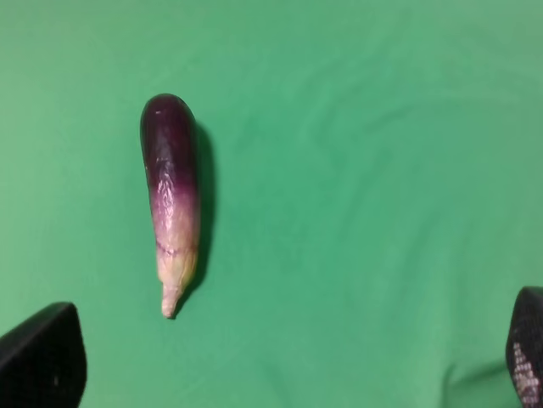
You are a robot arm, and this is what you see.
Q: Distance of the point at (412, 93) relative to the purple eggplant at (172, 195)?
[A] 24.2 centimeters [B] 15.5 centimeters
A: A
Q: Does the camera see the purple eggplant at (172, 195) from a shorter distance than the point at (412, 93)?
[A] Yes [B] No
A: A
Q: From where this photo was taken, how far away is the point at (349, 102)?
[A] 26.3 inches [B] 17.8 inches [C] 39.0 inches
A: B
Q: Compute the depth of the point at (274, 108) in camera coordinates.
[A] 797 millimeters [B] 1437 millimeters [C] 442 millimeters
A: C
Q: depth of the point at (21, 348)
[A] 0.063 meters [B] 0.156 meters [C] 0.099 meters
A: C
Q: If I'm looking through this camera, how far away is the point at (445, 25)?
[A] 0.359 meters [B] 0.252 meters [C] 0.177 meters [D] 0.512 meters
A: D
